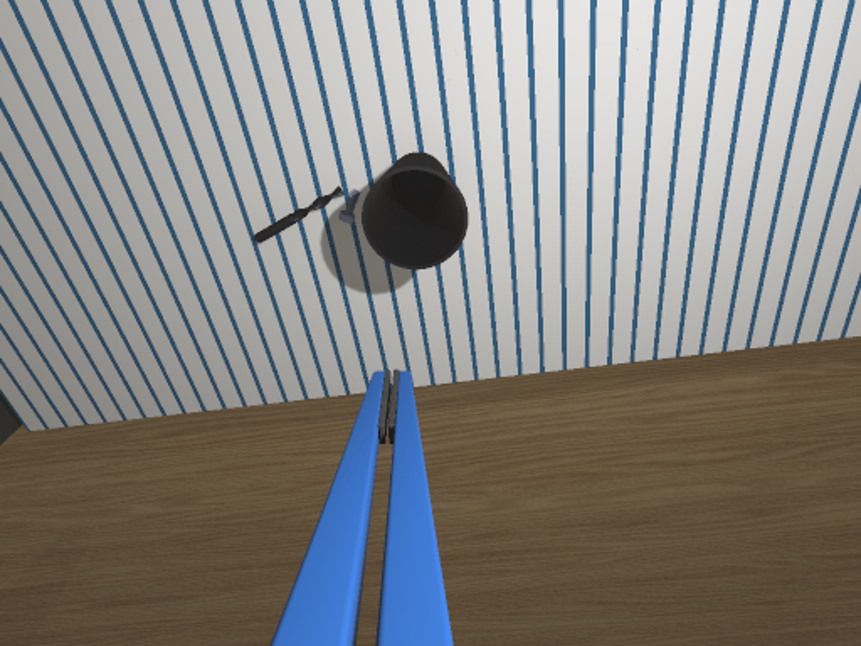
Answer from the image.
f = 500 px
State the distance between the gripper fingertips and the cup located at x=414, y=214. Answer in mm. 354
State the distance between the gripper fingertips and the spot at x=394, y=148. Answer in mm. 365
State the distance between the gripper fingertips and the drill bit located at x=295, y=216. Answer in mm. 383
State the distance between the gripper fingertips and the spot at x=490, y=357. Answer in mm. 441
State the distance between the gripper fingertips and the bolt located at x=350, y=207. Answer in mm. 364
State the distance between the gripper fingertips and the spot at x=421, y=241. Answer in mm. 301
